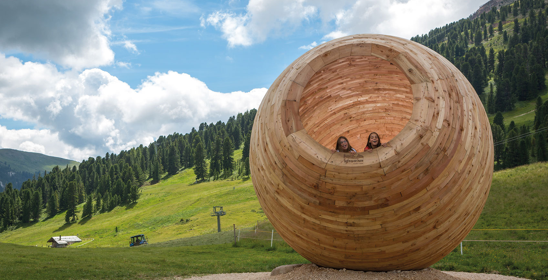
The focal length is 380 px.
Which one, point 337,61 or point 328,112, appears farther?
point 328,112

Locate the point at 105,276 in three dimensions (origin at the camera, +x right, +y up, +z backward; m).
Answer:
(-5.41, -4.38, -12.07)

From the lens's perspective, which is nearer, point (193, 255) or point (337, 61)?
point (337, 61)

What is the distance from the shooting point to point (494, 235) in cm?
2409

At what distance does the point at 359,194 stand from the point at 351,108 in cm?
561

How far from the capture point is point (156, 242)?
2052 inches

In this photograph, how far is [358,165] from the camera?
15.8ft

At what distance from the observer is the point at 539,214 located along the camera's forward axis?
29479 mm

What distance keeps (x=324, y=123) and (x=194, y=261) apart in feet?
33.9

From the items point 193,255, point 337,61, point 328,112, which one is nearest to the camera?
point 337,61

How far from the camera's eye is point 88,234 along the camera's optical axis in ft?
259

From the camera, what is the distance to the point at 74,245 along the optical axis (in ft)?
207

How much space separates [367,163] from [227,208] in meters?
66.1

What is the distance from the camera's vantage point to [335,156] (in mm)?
4943

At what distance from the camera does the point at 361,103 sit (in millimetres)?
10226

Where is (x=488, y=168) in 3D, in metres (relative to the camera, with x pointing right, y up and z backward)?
(3.42, -0.45, -6.07)

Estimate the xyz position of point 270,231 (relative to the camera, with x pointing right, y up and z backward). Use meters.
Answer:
(-0.25, -6.80, -28.17)

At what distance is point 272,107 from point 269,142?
0.55 meters

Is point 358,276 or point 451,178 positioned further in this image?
point 358,276

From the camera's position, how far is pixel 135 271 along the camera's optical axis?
42.6 ft

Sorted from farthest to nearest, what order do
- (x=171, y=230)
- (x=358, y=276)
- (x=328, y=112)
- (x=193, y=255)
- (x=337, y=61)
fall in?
(x=171, y=230)
(x=193, y=255)
(x=328, y=112)
(x=337, y=61)
(x=358, y=276)

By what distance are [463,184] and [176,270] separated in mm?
11117

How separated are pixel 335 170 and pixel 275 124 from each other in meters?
1.20
